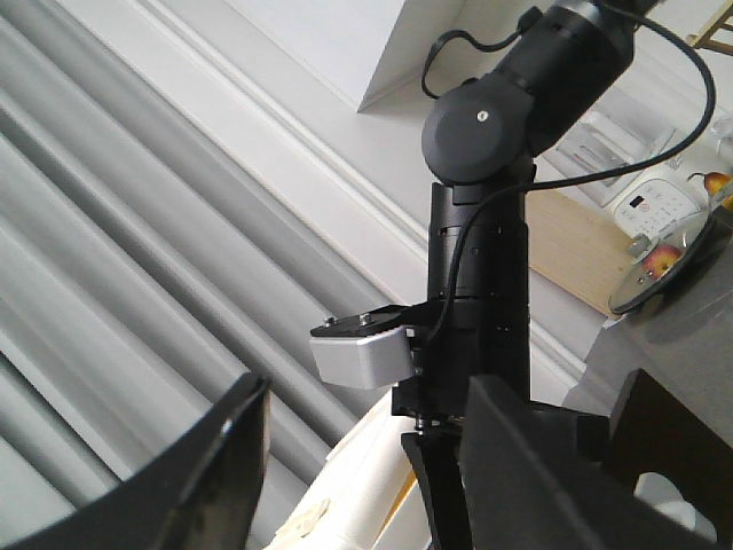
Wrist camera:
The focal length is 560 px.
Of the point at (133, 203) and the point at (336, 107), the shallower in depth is the point at (133, 203).
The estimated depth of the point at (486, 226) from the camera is 0.297m.
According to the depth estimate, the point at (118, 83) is 1.237m from the camera.
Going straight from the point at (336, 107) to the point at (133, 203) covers 0.619m.
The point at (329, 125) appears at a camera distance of 1.435m.
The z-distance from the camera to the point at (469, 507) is 0.110m.
